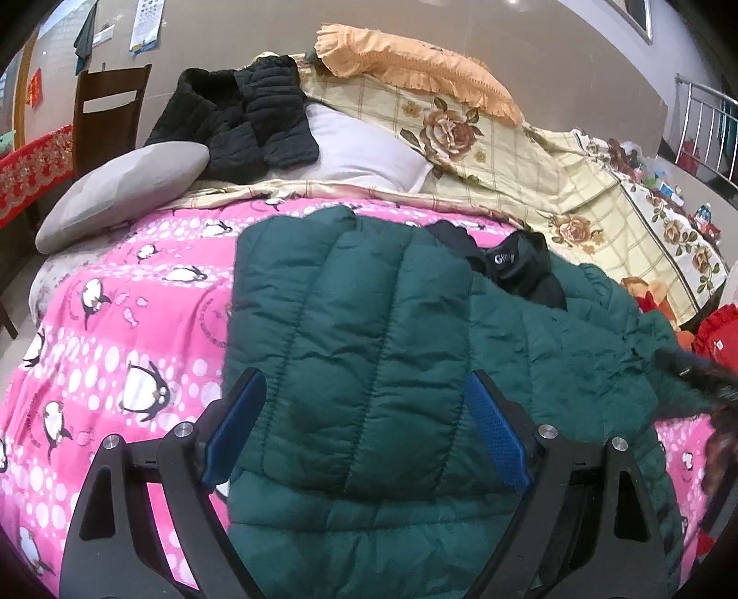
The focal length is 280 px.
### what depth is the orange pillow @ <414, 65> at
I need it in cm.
Around 59.3 centimetres.

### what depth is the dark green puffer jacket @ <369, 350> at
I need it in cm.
Around 13.9 centimetres.

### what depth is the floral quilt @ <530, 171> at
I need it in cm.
Around 78.8 centimetres.

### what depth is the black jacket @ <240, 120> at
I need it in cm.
Around 52.8 centimetres.

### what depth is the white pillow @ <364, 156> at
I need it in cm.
Around 59.4 centimetres.

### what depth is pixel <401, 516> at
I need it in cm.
Around 12.1 centimetres.

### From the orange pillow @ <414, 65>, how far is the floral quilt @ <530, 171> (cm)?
It comes to 52.3 centimetres.

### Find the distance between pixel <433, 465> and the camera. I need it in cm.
12.3 centimetres or so.

